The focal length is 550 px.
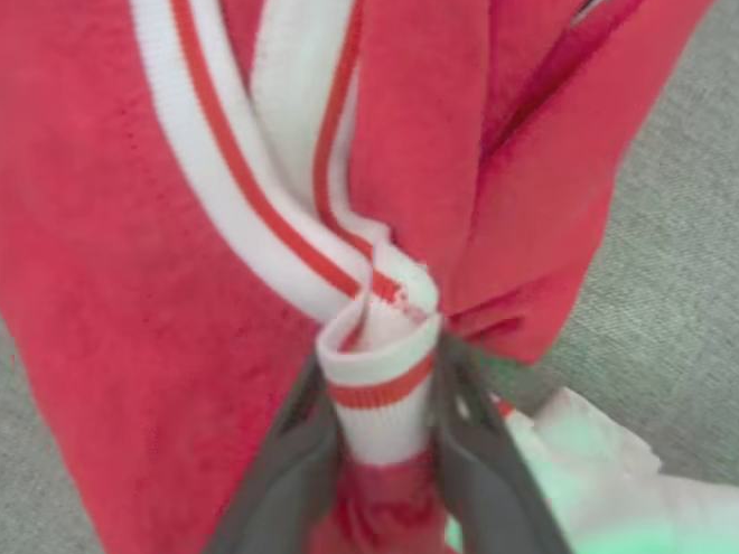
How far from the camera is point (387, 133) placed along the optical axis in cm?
9.3

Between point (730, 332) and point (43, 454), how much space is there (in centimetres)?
16.5

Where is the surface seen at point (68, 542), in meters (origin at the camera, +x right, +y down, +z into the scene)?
(-0.070, 0.062, 0.130)

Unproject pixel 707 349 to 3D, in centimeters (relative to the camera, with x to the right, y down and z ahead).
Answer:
(7.9, 1.7, 13.0)

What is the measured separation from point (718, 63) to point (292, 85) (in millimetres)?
113

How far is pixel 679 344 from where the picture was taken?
0.129 m

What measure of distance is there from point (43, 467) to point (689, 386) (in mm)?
152

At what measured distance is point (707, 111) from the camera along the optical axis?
0.135 m

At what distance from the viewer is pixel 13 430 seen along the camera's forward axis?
0.428 feet

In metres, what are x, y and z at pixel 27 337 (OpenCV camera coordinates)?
(-0.068, 0.012, 0.110)

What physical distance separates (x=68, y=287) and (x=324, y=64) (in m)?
0.067

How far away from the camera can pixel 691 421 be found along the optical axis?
0.128 meters

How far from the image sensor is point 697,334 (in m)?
0.130

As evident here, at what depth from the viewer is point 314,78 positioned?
95 mm

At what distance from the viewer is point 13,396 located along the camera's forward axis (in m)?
0.131

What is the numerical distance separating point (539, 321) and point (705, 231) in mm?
55

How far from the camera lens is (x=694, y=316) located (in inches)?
5.12
